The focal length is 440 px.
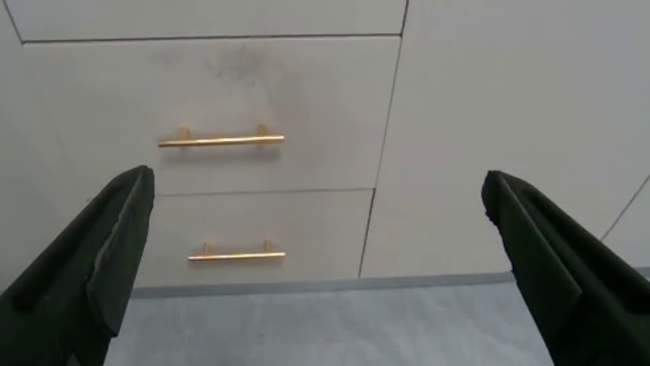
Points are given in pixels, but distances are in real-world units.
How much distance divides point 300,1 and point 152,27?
0.497 feet

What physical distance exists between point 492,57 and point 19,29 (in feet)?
1.626

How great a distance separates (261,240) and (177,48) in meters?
0.339

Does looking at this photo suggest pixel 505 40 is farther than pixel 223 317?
No

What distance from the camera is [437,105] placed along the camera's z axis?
1.777 ft

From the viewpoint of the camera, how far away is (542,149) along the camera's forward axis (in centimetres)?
60.8

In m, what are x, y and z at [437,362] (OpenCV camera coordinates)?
(0.193, 0.312, 0.771)

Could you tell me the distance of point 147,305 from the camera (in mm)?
777

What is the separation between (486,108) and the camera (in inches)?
21.71

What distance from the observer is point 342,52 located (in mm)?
480

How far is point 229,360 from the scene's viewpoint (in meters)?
0.731

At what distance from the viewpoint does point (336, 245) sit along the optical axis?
727mm

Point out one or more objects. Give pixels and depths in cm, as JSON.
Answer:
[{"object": "drawers", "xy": [225, 100], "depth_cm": 50.8}]

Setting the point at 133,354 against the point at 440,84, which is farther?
the point at 133,354

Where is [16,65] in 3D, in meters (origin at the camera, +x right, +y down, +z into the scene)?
(-0.325, -0.124, 0.438)

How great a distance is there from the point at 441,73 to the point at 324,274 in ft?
1.365

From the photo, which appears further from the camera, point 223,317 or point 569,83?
point 223,317

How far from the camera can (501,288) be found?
871 millimetres
